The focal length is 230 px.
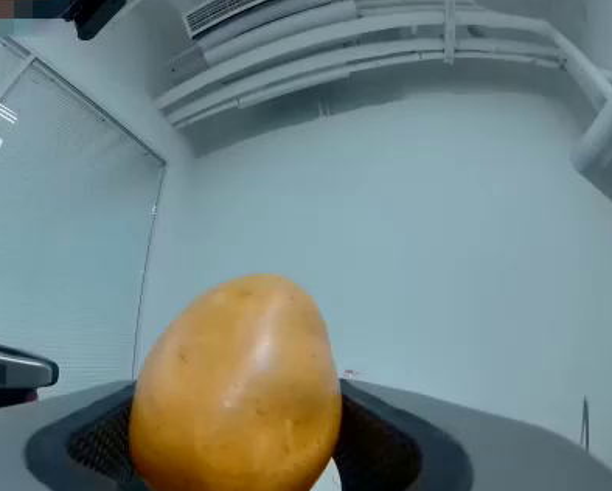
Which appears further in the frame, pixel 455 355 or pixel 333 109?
pixel 333 109

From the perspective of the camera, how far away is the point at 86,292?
2.712 feet

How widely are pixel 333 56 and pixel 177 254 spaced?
1737 millimetres

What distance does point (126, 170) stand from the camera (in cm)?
116.8

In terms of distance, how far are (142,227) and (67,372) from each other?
95.0 centimetres

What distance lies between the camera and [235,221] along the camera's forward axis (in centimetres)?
155.4

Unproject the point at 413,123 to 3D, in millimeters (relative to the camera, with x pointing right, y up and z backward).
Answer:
(754, 816, -1518)

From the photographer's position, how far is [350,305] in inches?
47.93

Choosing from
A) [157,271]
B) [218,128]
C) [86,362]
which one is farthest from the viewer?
[218,128]

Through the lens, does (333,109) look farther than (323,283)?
Yes

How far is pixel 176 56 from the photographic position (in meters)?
1.535

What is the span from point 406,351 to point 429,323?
177mm

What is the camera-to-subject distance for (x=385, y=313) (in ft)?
3.833

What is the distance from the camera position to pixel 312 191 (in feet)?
4.903

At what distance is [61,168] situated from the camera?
2.477 feet

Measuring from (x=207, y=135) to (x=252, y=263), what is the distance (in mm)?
1374

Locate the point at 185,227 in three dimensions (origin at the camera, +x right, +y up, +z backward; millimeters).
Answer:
(-914, 152, -1640)

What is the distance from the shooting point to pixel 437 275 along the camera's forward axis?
1181 mm

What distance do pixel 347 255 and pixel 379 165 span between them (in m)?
0.615

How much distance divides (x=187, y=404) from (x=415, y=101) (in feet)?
6.741

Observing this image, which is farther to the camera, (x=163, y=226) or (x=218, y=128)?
(x=218, y=128)

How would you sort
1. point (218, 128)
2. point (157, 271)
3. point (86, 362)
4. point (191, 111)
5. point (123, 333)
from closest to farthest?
1. point (86, 362)
2. point (123, 333)
3. point (157, 271)
4. point (191, 111)
5. point (218, 128)

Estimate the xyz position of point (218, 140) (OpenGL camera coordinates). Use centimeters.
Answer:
(-73.1, 94.2, -188.3)
